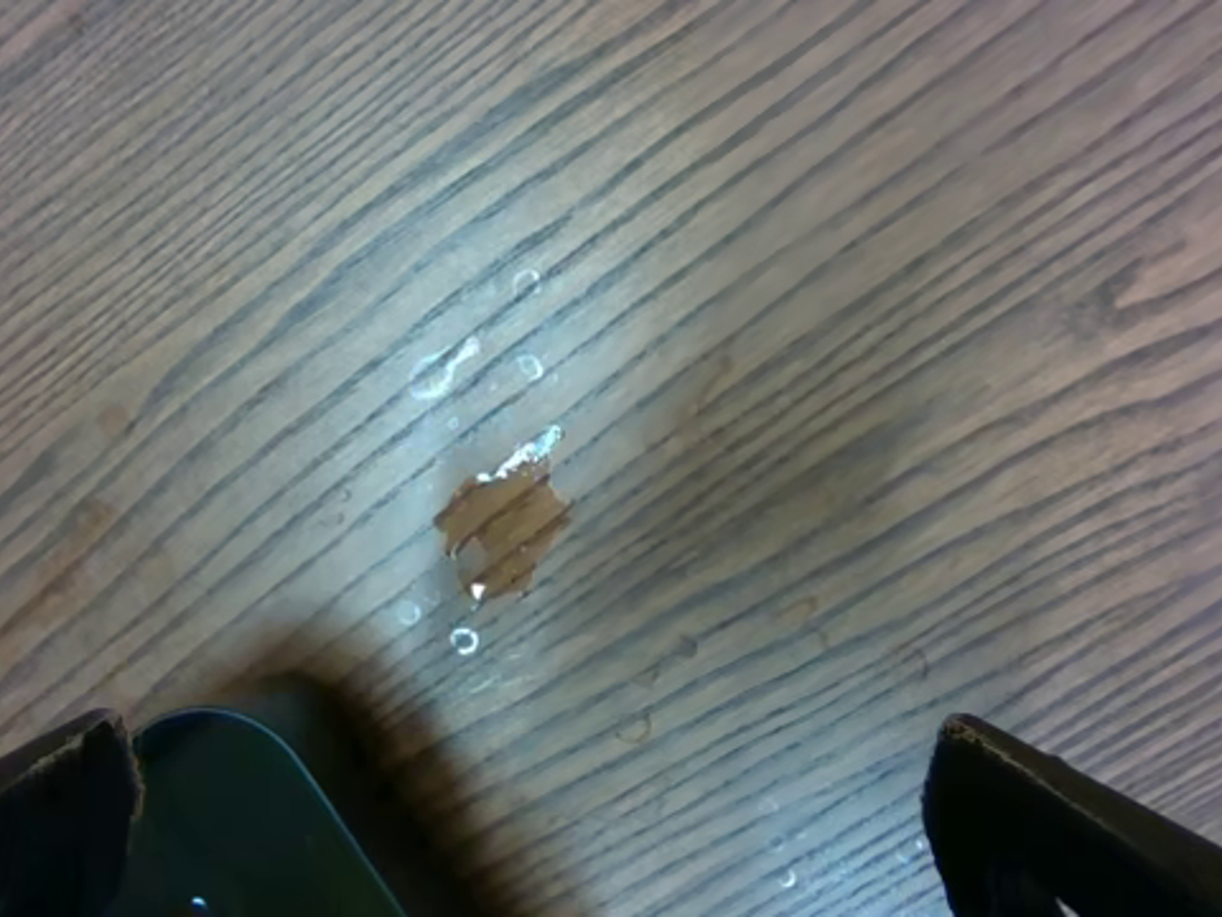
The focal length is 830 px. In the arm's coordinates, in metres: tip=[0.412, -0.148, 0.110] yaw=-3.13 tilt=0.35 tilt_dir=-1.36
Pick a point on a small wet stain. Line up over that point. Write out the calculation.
Small wet stain: pixel (502, 520)
Spot straight below the gripper: (562, 551)
Offset right in the image ≈ -0.016 m
Offset up in the image ≈ 0.007 m
Image right, in the arm's axes = (cos(yaw), sin(yaw)) = (cos(-3.13), sin(-3.13)) = (-1.000, -0.012)
Image up, in the arm's axes = (-sin(yaw), cos(yaw)) = (0.012, -1.000)
Move = offset right · image right + offset up · image up = -0.016 · (-1.000, -0.012) + 0.007 · (0.012, -1.000) = (0.016, -0.007) m
Target = tip + move = (0.412, -0.148) + (0.016, -0.007) = (0.428, -0.155) m
Distance to move = √(0.016² + (-0.007)²) = 0.017 m
Lined up already (within 0.02 m)? 0.017 < 0.02, so yes
